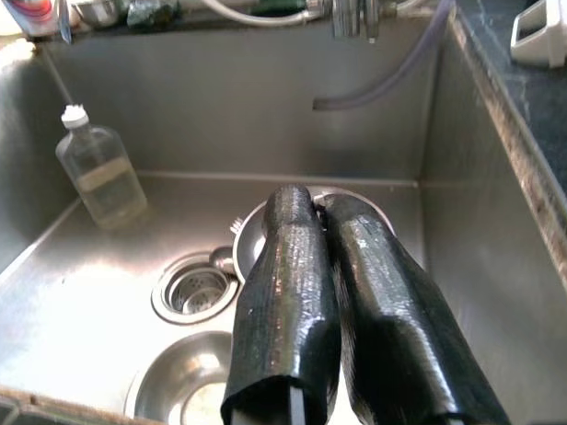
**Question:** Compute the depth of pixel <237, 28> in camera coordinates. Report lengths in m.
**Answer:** approx. 0.444 meters

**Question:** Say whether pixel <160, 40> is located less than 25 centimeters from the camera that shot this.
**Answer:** no

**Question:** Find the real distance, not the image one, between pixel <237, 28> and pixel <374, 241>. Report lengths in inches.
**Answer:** approx. 17.6 inches

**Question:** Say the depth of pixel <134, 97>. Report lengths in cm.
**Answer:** approx. 54.3 centimeters

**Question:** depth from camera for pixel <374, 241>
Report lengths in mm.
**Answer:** approx. 68 millimeters

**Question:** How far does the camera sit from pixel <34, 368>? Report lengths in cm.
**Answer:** approx. 39.7 centimeters

